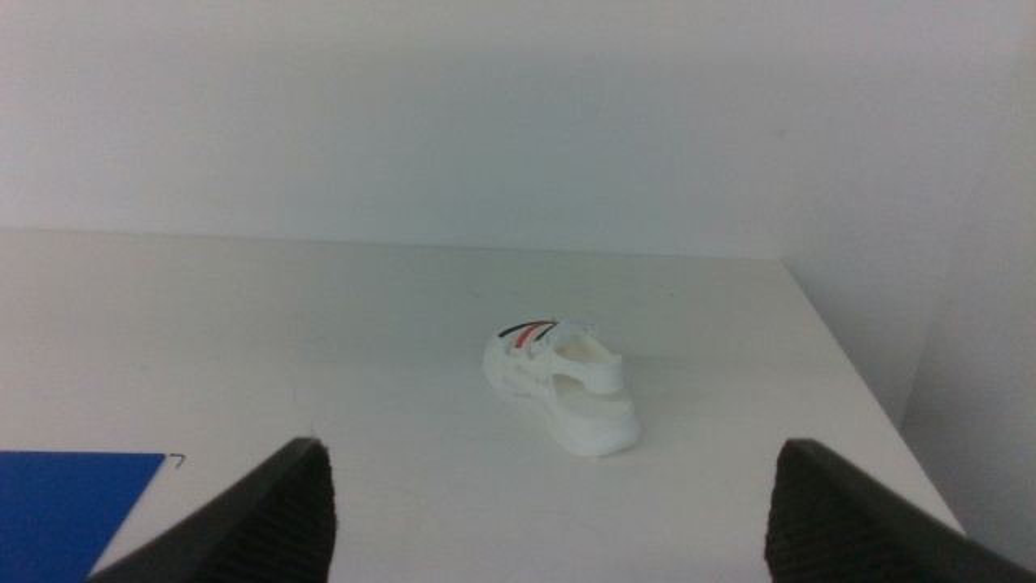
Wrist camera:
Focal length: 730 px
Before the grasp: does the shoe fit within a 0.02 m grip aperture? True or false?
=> false
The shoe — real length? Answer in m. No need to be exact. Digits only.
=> 0.10
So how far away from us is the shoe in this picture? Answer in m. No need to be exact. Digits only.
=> 0.41
